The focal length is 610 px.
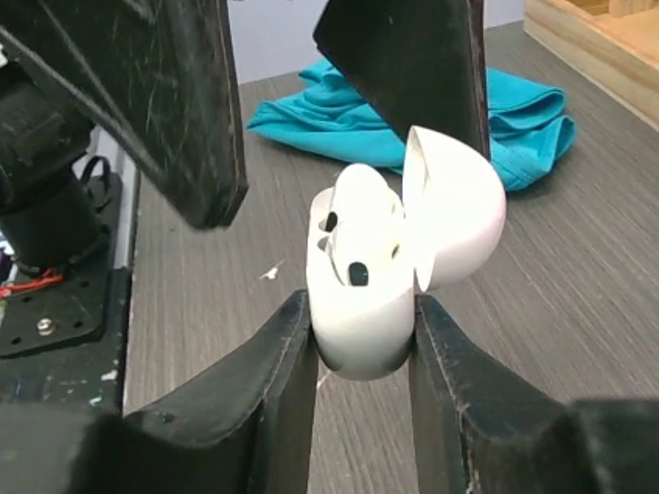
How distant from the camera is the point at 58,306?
1.403 feet

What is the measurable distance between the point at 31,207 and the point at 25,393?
0.397 feet

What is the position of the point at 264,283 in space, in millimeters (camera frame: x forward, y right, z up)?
(425, -43, -25)

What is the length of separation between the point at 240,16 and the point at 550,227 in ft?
1.44

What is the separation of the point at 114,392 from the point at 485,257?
31.9cm

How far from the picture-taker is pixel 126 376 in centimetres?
38.4

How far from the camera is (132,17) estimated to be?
0.346ft

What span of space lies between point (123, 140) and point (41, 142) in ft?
1.02

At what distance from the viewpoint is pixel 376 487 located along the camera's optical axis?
300 millimetres

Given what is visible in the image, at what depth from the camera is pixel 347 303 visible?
4.31 inches

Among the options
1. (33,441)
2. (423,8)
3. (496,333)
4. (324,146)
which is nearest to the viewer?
(33,441)

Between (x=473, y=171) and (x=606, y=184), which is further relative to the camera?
(x=606, y=184)

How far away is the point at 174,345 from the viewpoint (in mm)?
396

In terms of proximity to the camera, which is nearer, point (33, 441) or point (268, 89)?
point (33, 441)

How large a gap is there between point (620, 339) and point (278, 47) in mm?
517

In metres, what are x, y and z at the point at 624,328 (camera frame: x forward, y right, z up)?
(0.342, 0.171, -0.047)

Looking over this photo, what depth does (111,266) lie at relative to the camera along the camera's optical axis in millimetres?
461

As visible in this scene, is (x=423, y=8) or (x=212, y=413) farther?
(x=423, y=8)

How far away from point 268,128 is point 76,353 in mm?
251

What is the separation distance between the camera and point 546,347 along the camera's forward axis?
34.3 centimetres

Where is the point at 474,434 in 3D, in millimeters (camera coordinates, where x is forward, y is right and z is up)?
(61, 15, -19)

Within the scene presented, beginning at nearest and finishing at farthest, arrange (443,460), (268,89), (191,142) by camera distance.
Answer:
(443,460), (191,142), (268,89)

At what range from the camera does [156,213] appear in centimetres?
51.3
